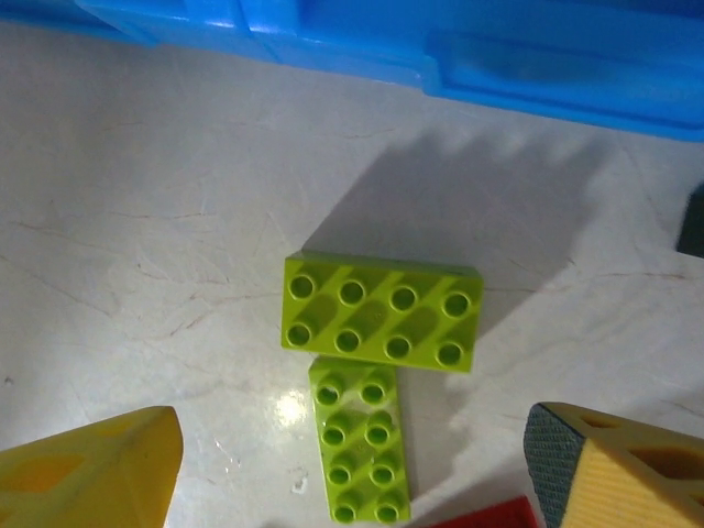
Prompt: Check whether the lengthwise brick at [361, 453] sits less than 4 cm away from the jaw tips.
Response: No.

Prompt: distance left right from fingers to the crosswise brick at [382, 311]? A rough figure will do.
Response: 1 cm right.

Prompt: how far sideways is the blue bin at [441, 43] from the tool tip
A rough figure will do.
Response: 2 cm right.

Prompt: How far ahead along the tool axis is the blue bin from the TCP? A rough figure will do.
Response: 3 cm.

Prompt: What forward distance along the tool axis separates the fingertips from the crosswise brick at [382, 311]? A rough figure will do.
Response: 5 cm.

Prompt: how much up/down does the arm need to go, in the end effector's frame, to face the blue bin straight on
A rough figure will do.
Response: 7 cm up.

